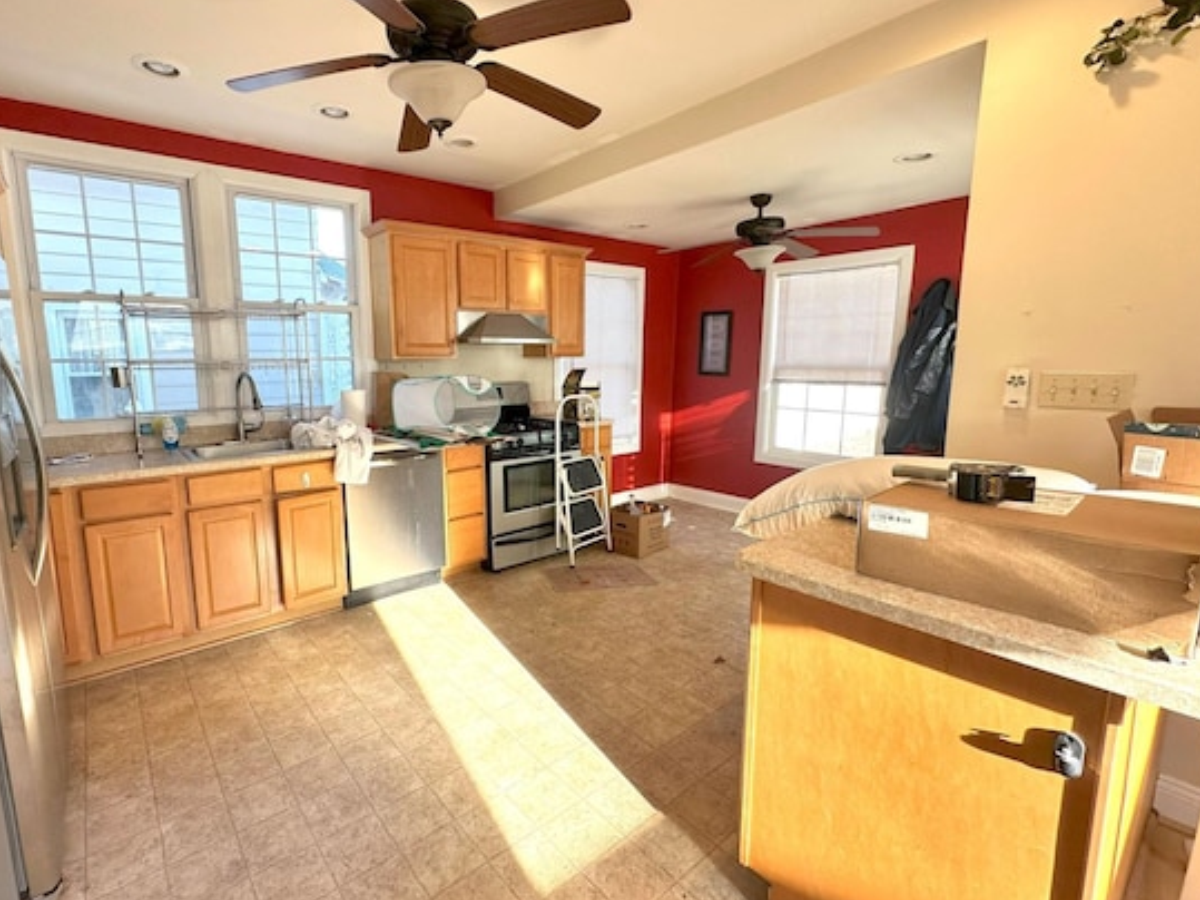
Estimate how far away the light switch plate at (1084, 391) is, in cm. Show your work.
Endpoints: (1033, 390), (1133, 392)
Actual size ≈ 30.1 cm
Size in pixels = √((1133 - 1033)² + (392 - 390)²) = 100 px
Focal length ≈ 560 px
Distance = focal length × actual size / size in pixels = 560 × 30.1 / 100 = 168.6 cm
